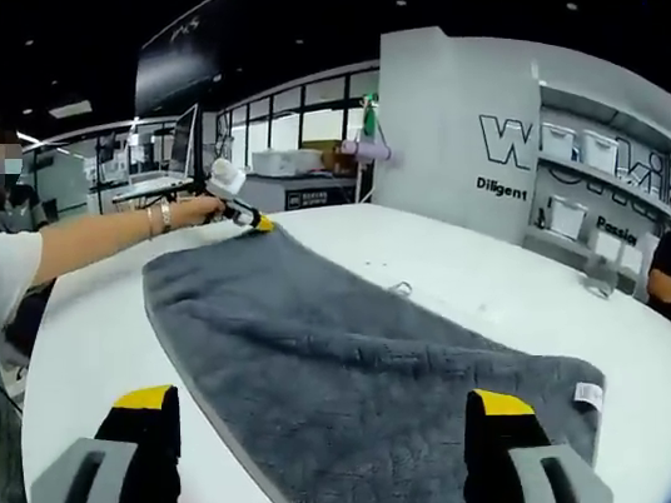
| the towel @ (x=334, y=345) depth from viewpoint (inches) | 10 |
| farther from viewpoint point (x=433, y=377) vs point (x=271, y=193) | point (x=271, y=193) |
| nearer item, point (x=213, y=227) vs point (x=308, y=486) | point (x=308, y=486) |
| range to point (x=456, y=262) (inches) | 22 |
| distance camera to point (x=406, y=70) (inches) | 88 |
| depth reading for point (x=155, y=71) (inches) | 25 |
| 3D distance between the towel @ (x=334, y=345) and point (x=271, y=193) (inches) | 89 |
